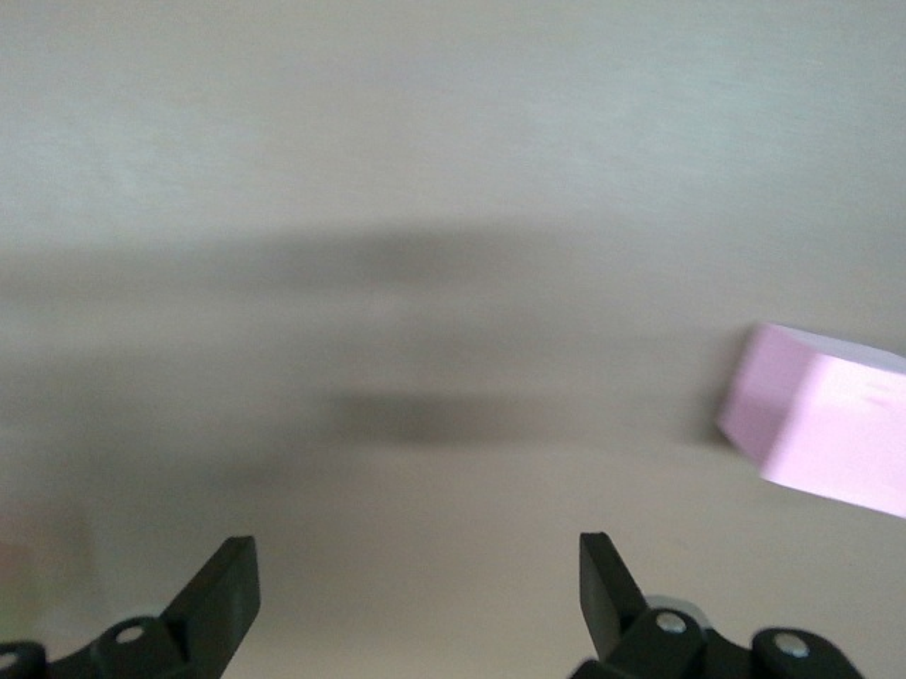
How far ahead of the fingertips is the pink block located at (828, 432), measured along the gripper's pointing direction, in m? Looks like 0.064 m.
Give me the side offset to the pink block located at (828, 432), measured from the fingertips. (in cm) Just about 16.7 cm right.
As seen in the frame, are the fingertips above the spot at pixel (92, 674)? Yes.
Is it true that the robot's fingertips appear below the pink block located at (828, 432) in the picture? Yes.
